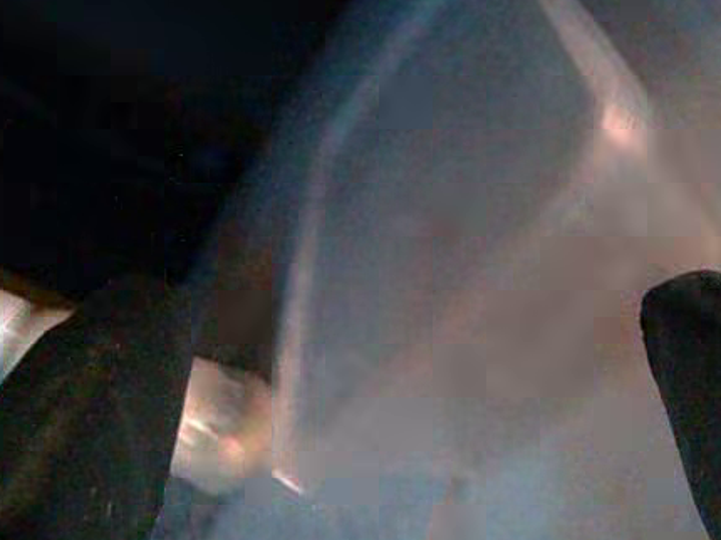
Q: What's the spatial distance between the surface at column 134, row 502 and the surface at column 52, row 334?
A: 20 mm
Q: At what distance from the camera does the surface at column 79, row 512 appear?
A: 63 mm
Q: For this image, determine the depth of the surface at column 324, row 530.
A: 222 mm
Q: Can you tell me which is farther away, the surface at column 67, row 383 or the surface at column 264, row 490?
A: the surface at column 264, row 490
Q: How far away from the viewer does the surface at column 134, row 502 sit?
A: 75 mm
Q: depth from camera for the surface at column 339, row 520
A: 215 mm
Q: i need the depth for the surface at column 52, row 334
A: 74 mm
